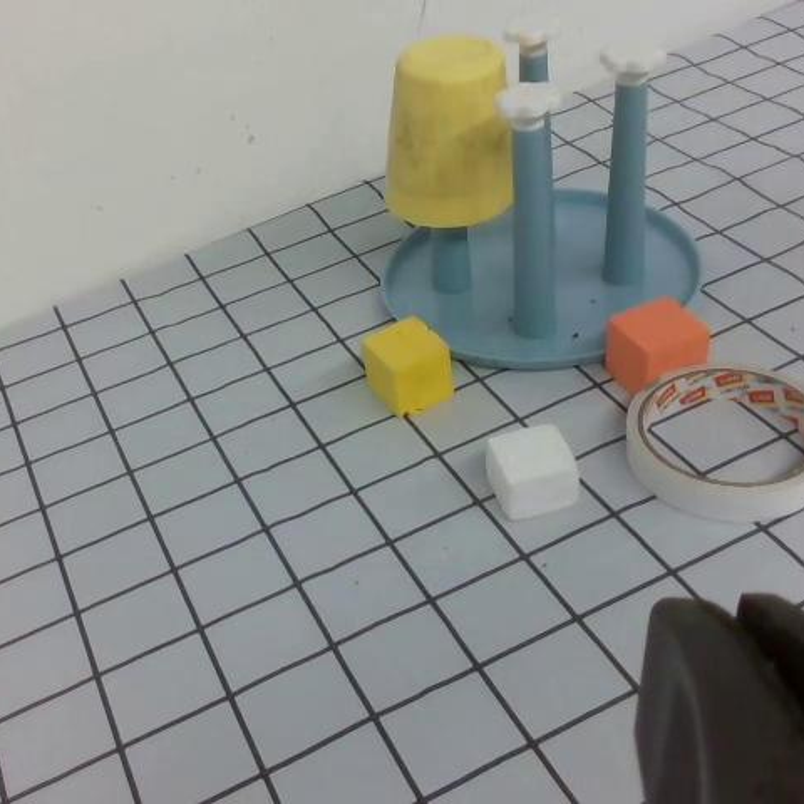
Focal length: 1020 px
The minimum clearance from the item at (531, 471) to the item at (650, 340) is 0.067 m.
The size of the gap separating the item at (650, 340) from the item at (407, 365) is 0.081 m.
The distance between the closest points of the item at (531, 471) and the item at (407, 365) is 0.067 m.
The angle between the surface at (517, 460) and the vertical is 87 degrees.
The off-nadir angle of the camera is 51 degrees.
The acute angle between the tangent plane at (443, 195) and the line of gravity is 4 degrees.
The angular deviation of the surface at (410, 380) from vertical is 3 degrees.
